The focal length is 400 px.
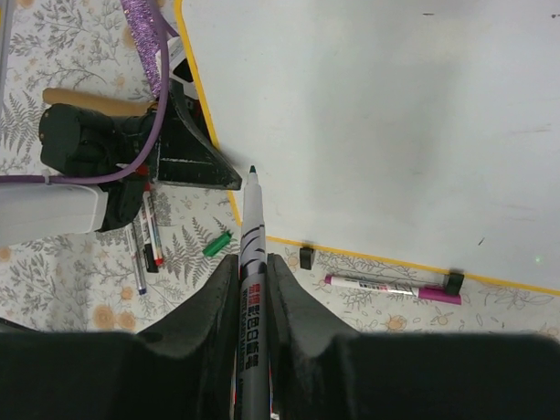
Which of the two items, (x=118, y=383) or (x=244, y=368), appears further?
(x=244, y=368)

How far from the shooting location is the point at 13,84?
607 mm

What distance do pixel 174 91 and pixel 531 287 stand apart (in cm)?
38.0

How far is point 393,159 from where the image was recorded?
1.054 feet

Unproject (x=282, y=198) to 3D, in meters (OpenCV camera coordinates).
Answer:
(0.002, -0.011, 0.395)

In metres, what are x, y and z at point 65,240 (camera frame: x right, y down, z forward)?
(-0.325, 0.046, 0.574)

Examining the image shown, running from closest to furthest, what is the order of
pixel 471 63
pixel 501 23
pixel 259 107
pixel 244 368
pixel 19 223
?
pixel 244 368
pixel 501 23
pixel 471 63
pixel 259 107
pixel 19 223

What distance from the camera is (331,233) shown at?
412 millimetres

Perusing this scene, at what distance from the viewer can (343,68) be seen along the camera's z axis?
0.276 m

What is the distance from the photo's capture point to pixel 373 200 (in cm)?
36.1

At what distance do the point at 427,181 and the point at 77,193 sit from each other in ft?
1.093

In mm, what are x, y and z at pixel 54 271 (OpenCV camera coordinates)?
(-346, 95, 581)

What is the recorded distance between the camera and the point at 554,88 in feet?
0.812

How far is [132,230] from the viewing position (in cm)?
53.3

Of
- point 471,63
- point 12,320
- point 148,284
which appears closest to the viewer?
point 471,63

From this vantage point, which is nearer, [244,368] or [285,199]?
[244,368]

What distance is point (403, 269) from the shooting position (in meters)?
0.438

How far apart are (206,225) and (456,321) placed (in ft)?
1.008

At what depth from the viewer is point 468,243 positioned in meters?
0.364

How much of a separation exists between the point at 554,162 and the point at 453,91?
0.294 ft

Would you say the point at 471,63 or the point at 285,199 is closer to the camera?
the point at 471,63

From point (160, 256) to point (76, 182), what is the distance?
0.163 m

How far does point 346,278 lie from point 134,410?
426mm
